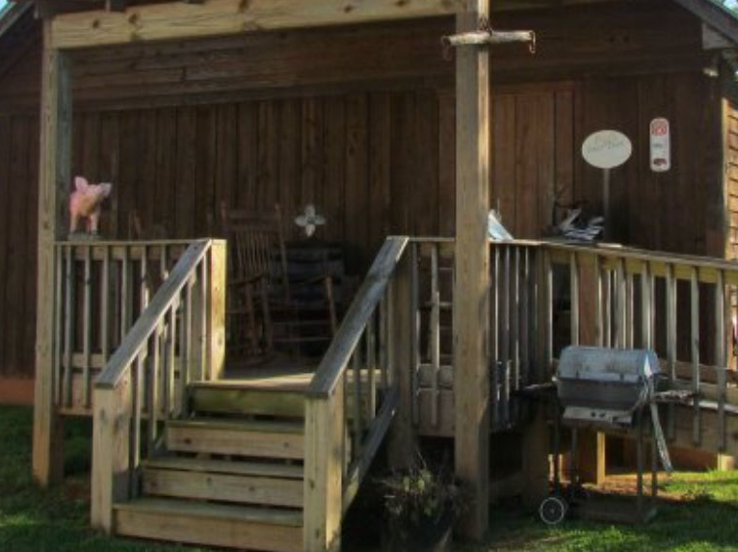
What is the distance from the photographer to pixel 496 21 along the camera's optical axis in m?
10.0

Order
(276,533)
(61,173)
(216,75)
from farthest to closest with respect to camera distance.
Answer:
(216,75)
(61,173)
(276,533)

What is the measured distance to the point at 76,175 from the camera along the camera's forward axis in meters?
12.5

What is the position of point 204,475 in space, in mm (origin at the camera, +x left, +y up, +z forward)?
(935, -1134, 7691)

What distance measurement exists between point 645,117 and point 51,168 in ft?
14.1

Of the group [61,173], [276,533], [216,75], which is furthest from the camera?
[216,75]

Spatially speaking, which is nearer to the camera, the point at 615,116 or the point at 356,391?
the point at 356,391

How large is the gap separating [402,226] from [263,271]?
4.21 ft

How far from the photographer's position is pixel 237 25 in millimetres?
8376

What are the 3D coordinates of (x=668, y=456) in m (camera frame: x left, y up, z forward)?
(-1.89, -1.13, 8.23)

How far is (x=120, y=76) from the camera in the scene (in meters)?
12.3

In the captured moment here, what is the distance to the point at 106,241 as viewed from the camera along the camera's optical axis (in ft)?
30.2

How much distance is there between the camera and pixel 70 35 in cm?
897

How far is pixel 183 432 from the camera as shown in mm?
7971

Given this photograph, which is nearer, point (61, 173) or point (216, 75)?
point (61, 173)

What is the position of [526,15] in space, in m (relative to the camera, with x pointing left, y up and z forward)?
(-1.23, 2.03, 10.03)

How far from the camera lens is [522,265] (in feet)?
27.0

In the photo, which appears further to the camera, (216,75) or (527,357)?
(216,75)

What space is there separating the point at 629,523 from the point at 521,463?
3.82ft

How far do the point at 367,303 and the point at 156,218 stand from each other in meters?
4.94

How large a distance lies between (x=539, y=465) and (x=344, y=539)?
145cm

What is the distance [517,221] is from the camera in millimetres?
10124

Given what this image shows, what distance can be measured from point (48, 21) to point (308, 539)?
168 inches
